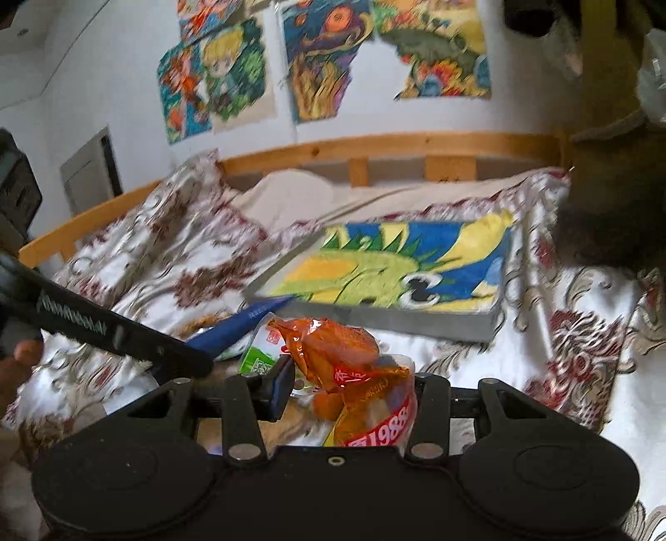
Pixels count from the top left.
the wooden-framed bed at (396, 146) to the spot at (314, 209) straight line (cm): 24
less depth (the orange snack bag at (346, 354) vs the wooden-framed bed at (396, 146)): orange snack bag
the spot at (85, 386) distance from lens (cm): 31
depth at the spot at (121, 346) (cm): 11
the spot at (529, 187)/the spot at (314, 209) farther from lens: spot at (314, 209)
the spot at (480, 99) depth estimate (cm): 58
the spot at (494, 281) distance from lens (cm): 34
measured depth of the spot at (123, 135) (cm): 105
